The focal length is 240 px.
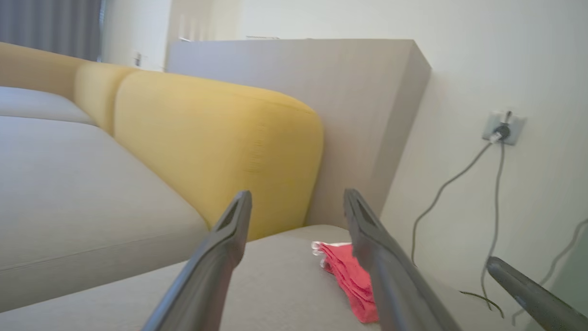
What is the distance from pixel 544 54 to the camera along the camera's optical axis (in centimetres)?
63.6

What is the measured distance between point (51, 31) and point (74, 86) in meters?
1.10

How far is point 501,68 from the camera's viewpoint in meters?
0.70

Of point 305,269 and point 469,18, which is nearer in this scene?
point 305,269

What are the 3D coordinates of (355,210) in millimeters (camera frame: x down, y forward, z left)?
(17, 90, -24)

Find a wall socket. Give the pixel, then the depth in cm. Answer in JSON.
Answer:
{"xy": [503, 128], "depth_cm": 68.3}

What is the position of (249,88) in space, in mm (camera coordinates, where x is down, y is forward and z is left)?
(-210, 654, 122)

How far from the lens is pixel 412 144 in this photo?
0.86 meters

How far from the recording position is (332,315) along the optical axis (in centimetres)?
31.2

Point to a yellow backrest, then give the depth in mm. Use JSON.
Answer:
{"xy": [219, 147], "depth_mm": 610}

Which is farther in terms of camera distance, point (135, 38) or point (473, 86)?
point (135, 38)

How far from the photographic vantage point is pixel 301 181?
70.8 cm

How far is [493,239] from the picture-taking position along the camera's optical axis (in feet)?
2.31

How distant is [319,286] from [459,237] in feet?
2.13

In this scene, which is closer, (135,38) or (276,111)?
(276,111)

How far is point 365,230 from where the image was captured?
0.262 feet

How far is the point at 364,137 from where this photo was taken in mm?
699

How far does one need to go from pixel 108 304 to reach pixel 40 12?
353.8 cm

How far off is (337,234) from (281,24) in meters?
1.15
